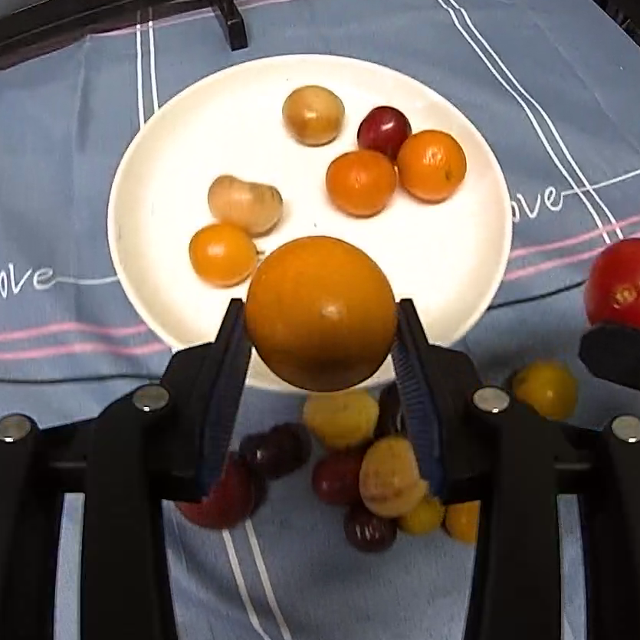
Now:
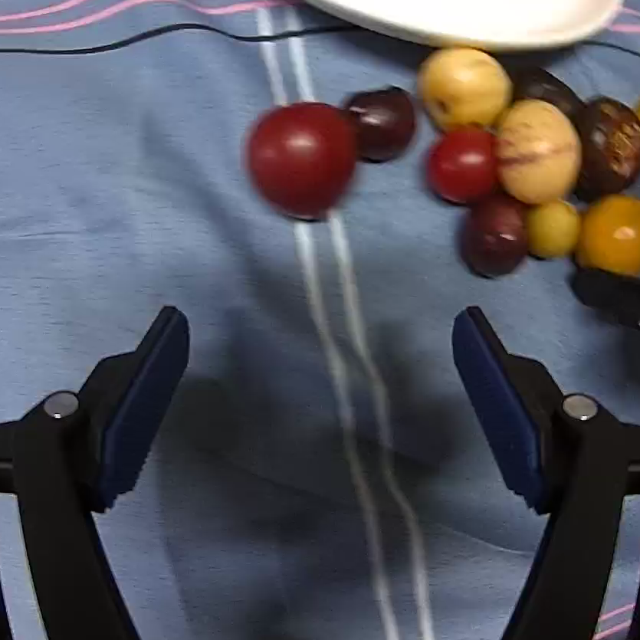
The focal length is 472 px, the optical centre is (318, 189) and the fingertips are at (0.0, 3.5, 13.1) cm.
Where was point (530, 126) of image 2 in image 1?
[382, 473]
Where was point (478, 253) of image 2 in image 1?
[358, 538]
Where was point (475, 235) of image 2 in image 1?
[355, 528]
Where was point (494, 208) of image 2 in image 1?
[366, 515]
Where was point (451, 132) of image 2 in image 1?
[333, 452]
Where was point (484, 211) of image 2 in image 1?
[360, 514]
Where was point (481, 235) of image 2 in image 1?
[359, 529]
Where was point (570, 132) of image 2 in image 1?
[415, 475]
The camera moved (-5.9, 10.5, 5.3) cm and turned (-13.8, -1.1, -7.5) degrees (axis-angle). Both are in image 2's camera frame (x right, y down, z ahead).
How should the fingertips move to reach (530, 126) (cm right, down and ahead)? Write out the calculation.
Match in image 1: (382, 473)
Lens distortion: too large to triangulate
Depth: about 15.6 cm
Right of the camera: about 7.6 cm
Down from the camera: about -2.3 cm
Offset = (right, down, depth) - fingertips = (7.6, -2.3, 15.6) - (0.0, 3.5, 13.1) = (7.6, -5.8, 2.5) cm
Between the fingers? no
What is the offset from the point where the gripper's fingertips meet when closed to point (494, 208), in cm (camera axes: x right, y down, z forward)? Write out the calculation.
Match in image 1: (366, 515)
Lens distortion: too large to triangulate
Depth: about 16.7 cm
Right of the camera: about 6.6 cm
Down from the camera: about 0.7 cm
Offset = (right, down, depth) - fingertips = (6.6, 0.7, 16.7) - (0.0, 3.5, 13.1) = (6.6, -2.8, 3.6) cm
Between the fingers? no
